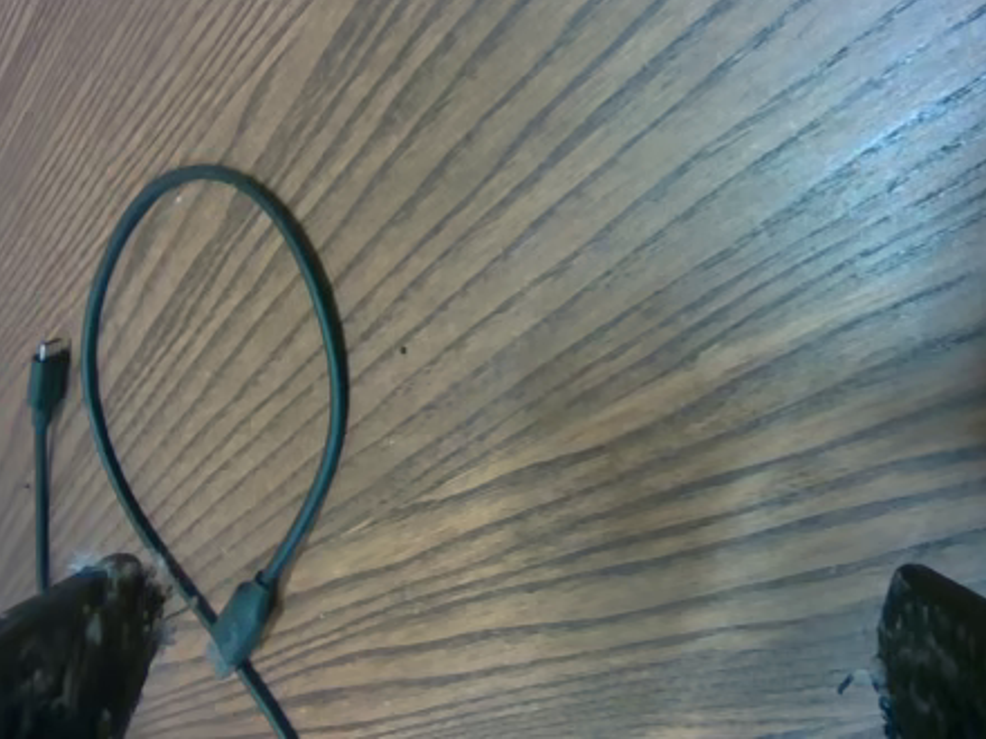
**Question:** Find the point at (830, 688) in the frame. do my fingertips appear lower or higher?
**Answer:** Higher.

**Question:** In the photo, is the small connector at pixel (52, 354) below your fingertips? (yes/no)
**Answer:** No.

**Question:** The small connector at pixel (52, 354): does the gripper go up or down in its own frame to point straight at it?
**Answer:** Down.

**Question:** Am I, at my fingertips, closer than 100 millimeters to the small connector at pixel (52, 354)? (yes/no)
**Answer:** No.

